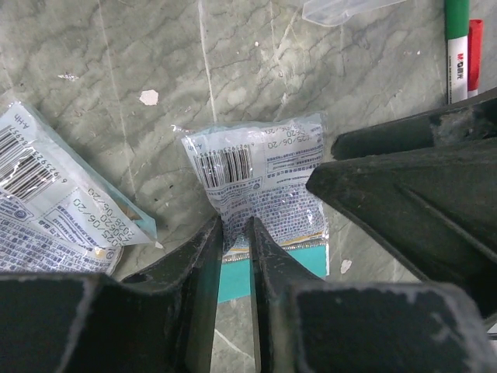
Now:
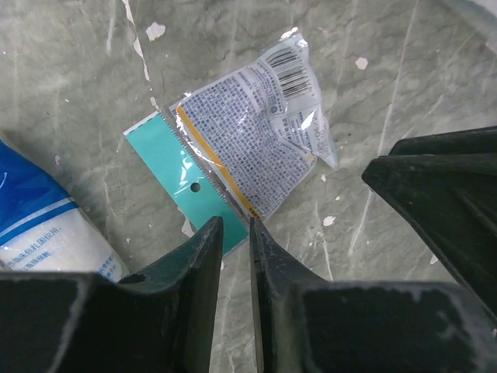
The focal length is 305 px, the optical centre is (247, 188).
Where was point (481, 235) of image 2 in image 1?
moved
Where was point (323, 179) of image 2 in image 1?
[158, 246]
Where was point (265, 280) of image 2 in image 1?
on the gripper
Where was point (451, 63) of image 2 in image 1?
[282, 52]
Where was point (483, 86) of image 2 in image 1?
[338, 65]
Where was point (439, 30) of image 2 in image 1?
[249, 18]
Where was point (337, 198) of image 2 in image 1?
hidden
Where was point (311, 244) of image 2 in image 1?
hidden
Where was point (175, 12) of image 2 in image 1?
out of view
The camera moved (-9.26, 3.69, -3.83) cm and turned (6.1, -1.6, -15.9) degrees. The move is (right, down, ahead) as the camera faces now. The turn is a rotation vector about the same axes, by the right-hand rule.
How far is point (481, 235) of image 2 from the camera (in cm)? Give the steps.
In image 1: it moved, so can't triangulate
Depth by eye ≈ 10.8 cm
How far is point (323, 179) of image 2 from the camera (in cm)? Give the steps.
In image 1: (158, 246)
Lens distortion: small
Corrected for the turn = (158, 246) rotated by (-6.1, 1.6, 15.9) degrees = (148, 253)
Disparity in x = 148 - 323 = -175 px
Pixels from centre = 148 - 247 = -99 px
Depth = (focal length · move right - pixels from centre · move ahead) / disparity = (305 · (-9.26) - (-99) · (-3.83)) / (-175) = (-2824.3 - 379.17) / (-175) = -3203.47 / (-175) = 18.3 cm
